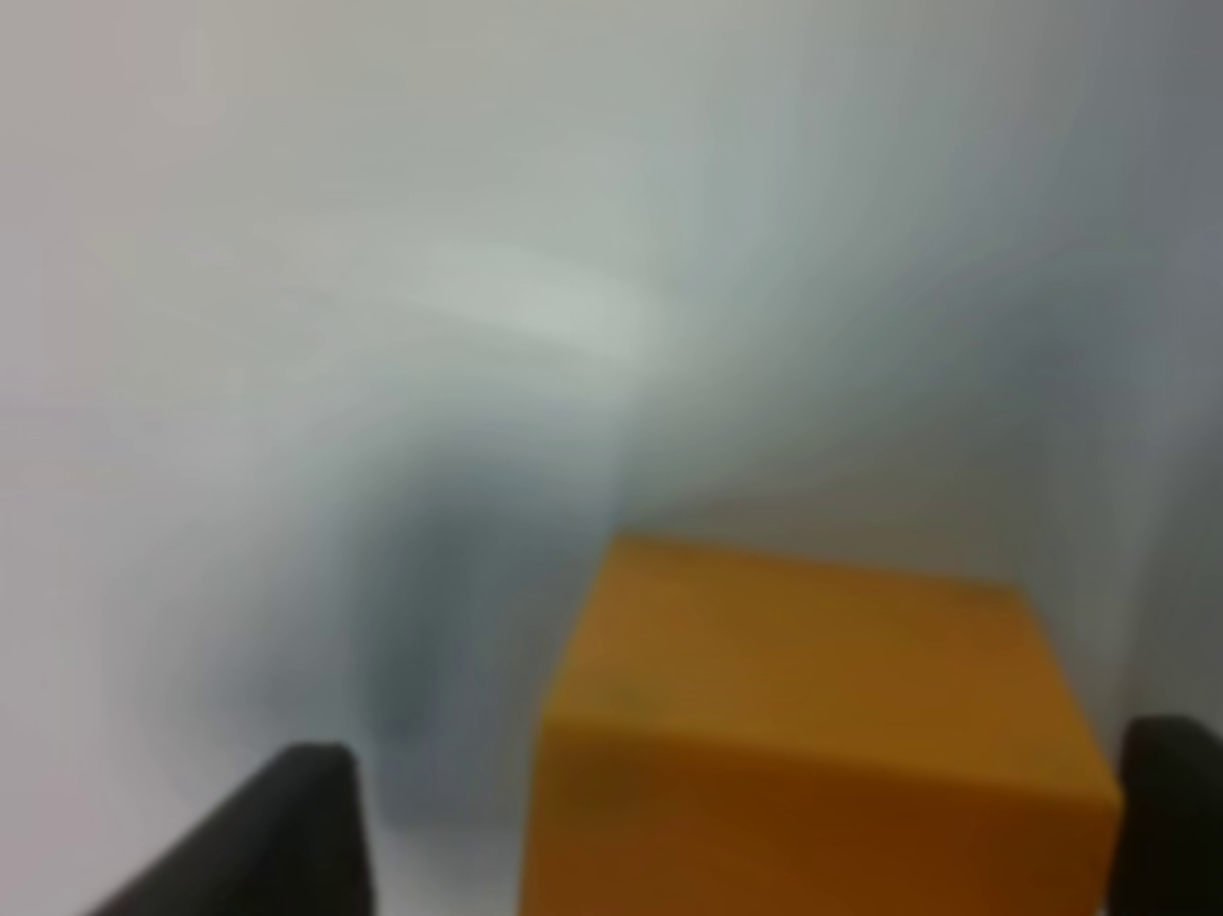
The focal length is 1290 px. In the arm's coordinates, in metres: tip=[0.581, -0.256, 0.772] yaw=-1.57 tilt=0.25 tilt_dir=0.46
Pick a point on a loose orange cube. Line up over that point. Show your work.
Loose orange cube: at (817, 774)
Going straight down, the gripper lands at: (709, 791)
Gap right in the picture ~ 0.009 m
Gap up in the picture ~ 0.013 m
Picture right, in the arm's axes = (cos(yaw), sin(yaw)) = (cos(-1.57), sin(-1.57)) = (0.001, -1.000)
Picture up, in the arm's axes = (-sin(yaw), cos(yaw)) = (1.000, 0.001)
Move = gap right * picture right + gap up * picture up = 0.009 * (0.001, -1.000) + 0.013 * (1.000, 0.001) = (0.013, -0.009) m
Target = tip + move = (0.581, -0.256) + (0.013, -0.009) = (0.594, -0.265) m
Length of the move = sqrt(0.013**2 + (-0.009)**2) = 0.016 m
Lined up already (within 0.02 m)? 0.016 < 0.02, so yes
